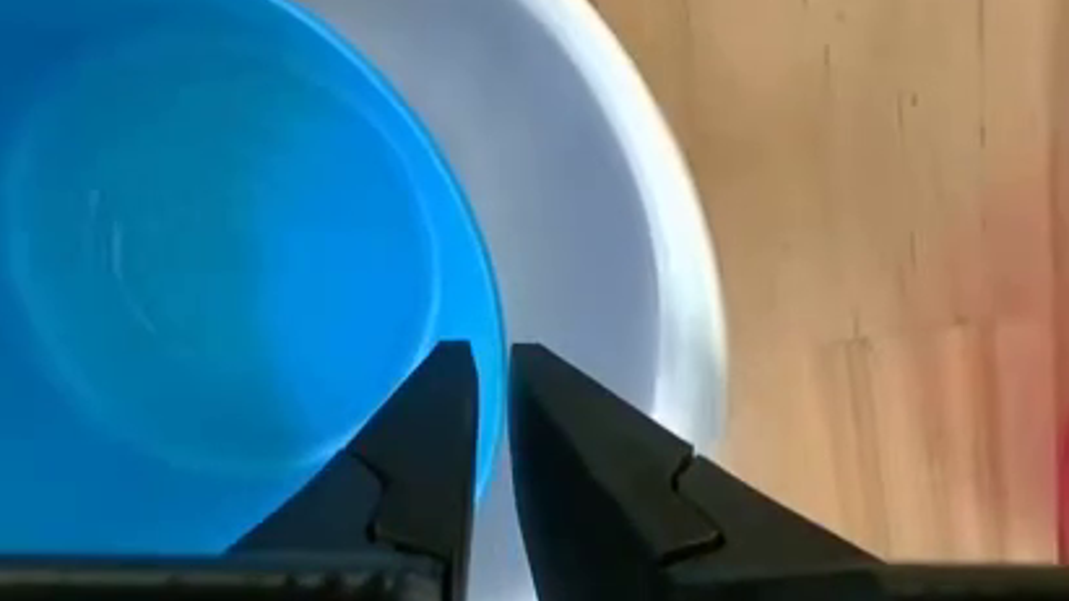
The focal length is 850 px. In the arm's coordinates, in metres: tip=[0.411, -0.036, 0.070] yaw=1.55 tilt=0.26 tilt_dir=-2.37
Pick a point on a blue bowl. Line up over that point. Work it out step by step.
Blue bowl: at (97, 243)
Spot straight below the gripper: (520, 307)
Gap right in the picture ≈ -0.082 m
Gap up in the picture ≈ 0.011 m
Picture right, in the arm's axes = (cos(yaw), sin(yaw)) = (cos(1.55), sin(1.55)) = (0.021, 1.000)
Picture up, in the arm's axes = (-sin(yaw), cos(yaw)) = (-1.000, 0.021)
Move = gap right · picture right + gap up · picture up = -0.082 · (0.021, 1.000) + 0.011 · (-1.000, 0.021) = (-0.013, -0.082) m
Goal = tip + move = (0.411, -0.036) + (-0.013, -0.082) = (0.398, -0.118) m
Distance to move = √((-0.013)² + (-0.082)²) = 0.083 m
Lined up already (within 0.02 m)? 0.083 ≥ 0.02, so no
